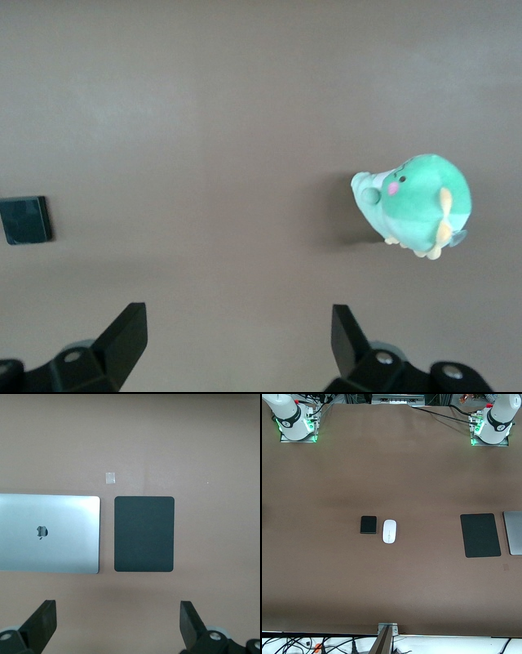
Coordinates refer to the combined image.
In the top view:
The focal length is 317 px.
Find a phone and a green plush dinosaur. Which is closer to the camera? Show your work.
Phone: at (26, 219), depth ≈ 55.1 cm
Green plush dinosaur: at (414, 202), depth ≈ 38.3 cm
Comparison: 38.3 < 55.1
Closer: green plush dinosaur
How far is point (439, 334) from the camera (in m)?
0.60
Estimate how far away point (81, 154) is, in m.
0.54
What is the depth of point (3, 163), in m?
0.55
